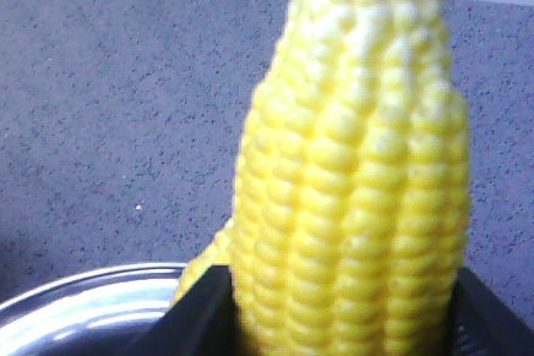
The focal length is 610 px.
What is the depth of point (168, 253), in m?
0.393
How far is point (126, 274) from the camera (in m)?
0.224
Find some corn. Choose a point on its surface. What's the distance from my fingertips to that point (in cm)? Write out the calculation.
Where the fingertips would meet: at (342, 313), depth ≈ 12.0 cm
Corn: at (343, 239), depth ≈ 9.0 cm
Ahead = object depth - fingertip depth = 9.0 - 12.0 = -3.0 cm
Right of the fingertips ≈ 0.0 cm
Down from the fingertips ≈ -1.9 cm
Straight-line distance = sqrt(ahead^2 + right^2 + down^2) = sqrt((-3.0)^2 + 0.0^2 + (-1.9)^2) = 3.6 cm
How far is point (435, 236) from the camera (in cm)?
9.4
